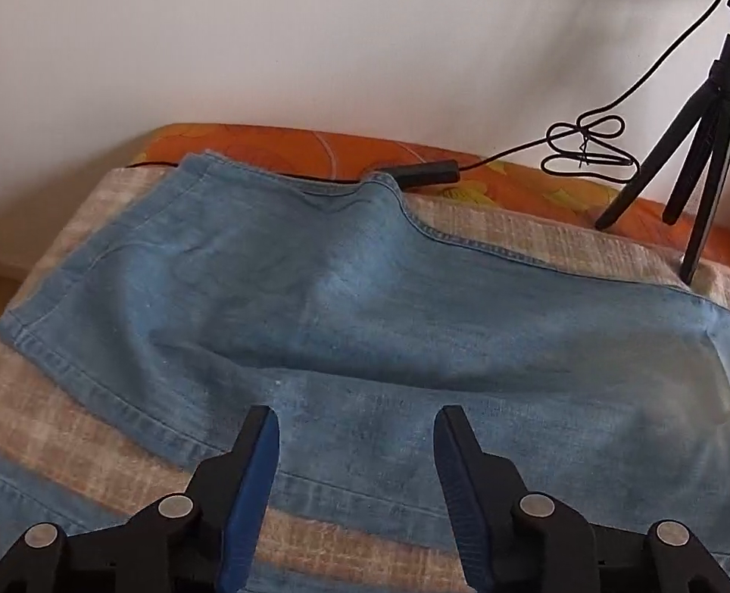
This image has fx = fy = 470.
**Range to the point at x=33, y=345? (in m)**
Depth: 0.229m.

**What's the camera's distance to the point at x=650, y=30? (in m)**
The depth is 0.295m.

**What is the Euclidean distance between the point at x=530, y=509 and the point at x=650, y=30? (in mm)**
roughly 408mm

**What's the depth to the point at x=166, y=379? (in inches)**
Depth: 8.9in.

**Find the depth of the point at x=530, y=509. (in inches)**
Somewhere near 2.8in.

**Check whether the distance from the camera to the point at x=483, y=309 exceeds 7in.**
yep

